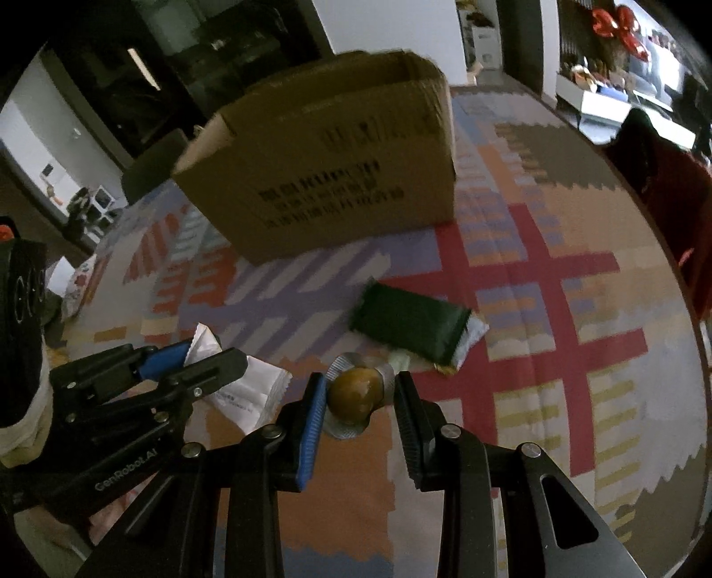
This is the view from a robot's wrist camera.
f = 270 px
The camera is separated from point (x=236, y=341) by 26.2 cm.
The dark green packet at (x=410, y=325) lies at roughly 20.7 cm from the camera.
From the lens, the open cardboard box at (x=329, y=169) is about 19.2 cm away.
The dark green packet at (x=410, y=325) and the open cardboard box at (x=329, y=169) are 13.5 cm apart.
The camera is separated from point (x=509, y=123) by 32.1 cm.
Point (x=496, y=252) sits 22.9 cm from the camera.
From the viewpoint of this photo, point (x=573, y=448) is 13.9 cm away.
